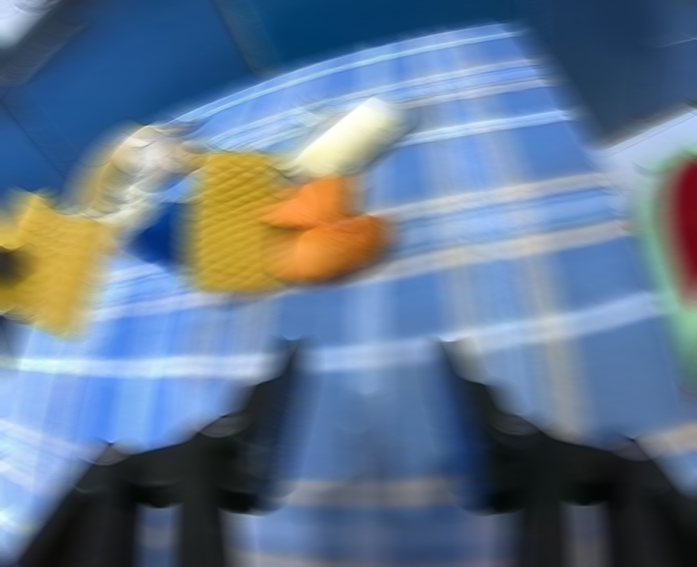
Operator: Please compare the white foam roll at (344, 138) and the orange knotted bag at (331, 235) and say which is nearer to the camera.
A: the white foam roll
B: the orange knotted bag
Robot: B
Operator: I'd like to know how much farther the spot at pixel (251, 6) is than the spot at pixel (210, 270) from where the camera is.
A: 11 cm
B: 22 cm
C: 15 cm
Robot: B
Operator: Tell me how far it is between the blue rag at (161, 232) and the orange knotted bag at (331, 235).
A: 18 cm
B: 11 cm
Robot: B
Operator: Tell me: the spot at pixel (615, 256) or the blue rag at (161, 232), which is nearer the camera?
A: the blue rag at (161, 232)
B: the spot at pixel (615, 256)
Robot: B
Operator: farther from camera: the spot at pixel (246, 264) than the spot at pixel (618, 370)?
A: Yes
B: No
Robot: A
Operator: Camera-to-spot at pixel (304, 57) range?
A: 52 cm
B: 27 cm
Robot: A
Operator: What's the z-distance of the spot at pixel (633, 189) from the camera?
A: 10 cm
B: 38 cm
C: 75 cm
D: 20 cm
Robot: C
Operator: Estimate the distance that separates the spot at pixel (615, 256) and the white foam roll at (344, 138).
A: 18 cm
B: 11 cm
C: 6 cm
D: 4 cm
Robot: A
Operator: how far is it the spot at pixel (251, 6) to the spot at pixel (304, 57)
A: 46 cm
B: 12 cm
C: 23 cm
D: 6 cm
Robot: B
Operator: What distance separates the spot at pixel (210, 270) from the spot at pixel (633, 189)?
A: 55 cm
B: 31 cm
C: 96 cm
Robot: C
